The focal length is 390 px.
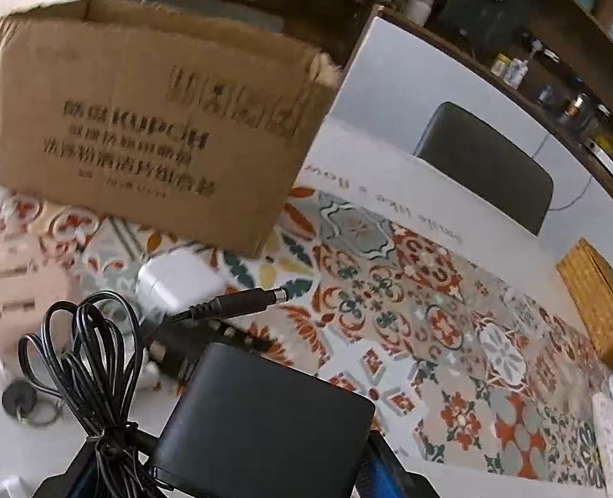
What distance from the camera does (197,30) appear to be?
0.321 m

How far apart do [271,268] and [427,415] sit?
168mm

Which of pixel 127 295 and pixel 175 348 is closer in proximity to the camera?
pixel 175 348

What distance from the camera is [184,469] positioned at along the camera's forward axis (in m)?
0.078

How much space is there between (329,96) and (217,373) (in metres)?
0.185

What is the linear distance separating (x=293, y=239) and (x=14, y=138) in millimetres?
251

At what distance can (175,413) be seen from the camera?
0.292ft

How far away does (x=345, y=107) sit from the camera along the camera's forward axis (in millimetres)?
1100

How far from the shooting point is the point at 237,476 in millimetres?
80

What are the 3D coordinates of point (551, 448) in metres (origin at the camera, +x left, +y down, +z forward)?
(-0.272, 0.185, 0.314)

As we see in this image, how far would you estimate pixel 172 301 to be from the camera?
21.2cm

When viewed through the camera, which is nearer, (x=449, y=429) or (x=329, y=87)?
(x=329, y=87)

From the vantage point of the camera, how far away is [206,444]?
0.275 ft

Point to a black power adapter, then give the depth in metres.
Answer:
(266, 438), 0.088 metres

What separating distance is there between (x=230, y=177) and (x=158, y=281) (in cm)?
9.0

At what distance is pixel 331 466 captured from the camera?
3.43 inches

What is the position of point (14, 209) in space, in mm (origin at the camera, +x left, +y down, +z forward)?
(225, -44, 246)

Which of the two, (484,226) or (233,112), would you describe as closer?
(233,112)
